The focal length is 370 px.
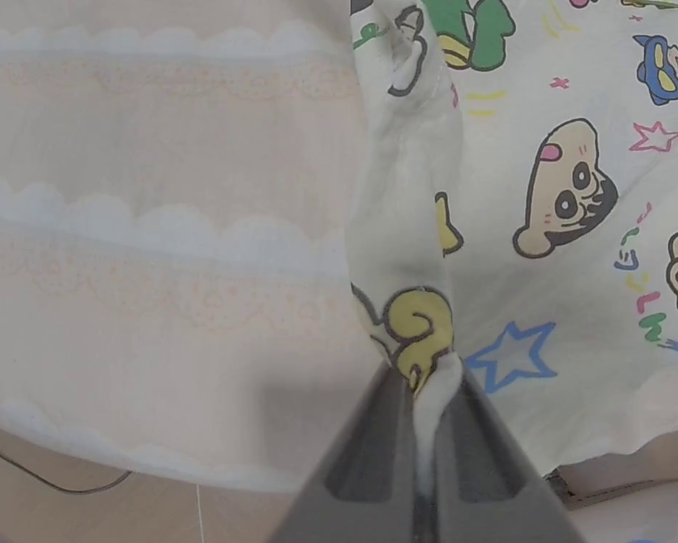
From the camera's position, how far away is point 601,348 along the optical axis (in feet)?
0.35

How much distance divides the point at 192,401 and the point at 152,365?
1.6 centimetres

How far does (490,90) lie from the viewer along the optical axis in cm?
11.6

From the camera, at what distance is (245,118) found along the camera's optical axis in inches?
4.86

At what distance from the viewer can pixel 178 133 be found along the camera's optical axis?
12.4 cm

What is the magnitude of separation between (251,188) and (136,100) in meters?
0.06

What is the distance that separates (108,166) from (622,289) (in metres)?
0.18

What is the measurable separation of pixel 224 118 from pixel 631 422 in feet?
0.60

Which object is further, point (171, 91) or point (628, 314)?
point (171, 91)

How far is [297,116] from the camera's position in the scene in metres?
0.12

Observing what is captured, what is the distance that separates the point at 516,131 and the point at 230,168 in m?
0.10

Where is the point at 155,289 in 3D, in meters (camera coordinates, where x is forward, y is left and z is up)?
(0.116, 0.057, -0.008)

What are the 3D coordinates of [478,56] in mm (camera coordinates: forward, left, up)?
(116, -51, 79)

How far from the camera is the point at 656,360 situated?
0.10 m

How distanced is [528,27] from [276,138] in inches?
4.44

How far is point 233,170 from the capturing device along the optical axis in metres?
0.12

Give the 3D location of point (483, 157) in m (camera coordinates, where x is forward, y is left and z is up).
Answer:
(0.111, -0.046, 0.035)

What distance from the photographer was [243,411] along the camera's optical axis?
113 millimetres

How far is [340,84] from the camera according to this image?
124 millimetres
